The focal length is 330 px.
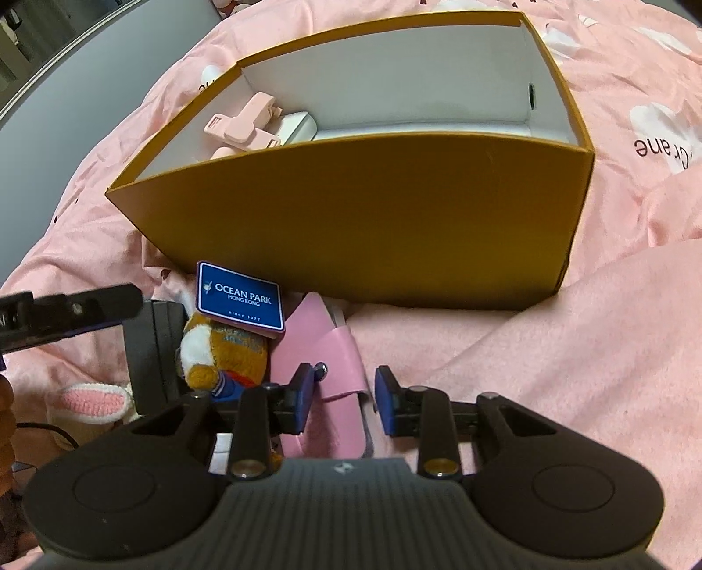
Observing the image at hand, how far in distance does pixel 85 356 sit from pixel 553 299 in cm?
33.8

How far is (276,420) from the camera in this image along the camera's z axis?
0.093 metres

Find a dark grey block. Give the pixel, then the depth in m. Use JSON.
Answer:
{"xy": [152, 355], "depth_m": 0.184}

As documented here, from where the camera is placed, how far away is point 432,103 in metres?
0.270

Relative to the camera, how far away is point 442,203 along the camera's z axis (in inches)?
4.46

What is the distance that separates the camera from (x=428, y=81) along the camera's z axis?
0.821 ft

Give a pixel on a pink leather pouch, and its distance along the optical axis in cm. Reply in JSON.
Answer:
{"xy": [329, 373], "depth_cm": 14.3}

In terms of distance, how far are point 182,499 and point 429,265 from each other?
0.436 ft

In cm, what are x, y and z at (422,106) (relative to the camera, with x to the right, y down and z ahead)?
(7.5, -18.4, 27.7)

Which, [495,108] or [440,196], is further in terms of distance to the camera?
[495,108]

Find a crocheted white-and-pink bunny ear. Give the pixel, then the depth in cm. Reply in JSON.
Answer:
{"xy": [88, 401], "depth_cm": 16.9}

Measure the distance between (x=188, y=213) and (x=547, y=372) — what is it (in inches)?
8.03

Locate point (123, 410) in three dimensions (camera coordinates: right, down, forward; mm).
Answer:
(-154, 80, 178)

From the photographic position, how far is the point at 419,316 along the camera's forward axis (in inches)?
6.76

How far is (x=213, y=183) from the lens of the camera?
14.7 cm

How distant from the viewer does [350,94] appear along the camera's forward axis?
0.949ft

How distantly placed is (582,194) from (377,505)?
107 millimetres

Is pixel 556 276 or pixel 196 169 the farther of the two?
pixel 196 169

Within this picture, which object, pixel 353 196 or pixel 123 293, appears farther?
pixel 123 293

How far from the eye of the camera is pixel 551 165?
0.081m
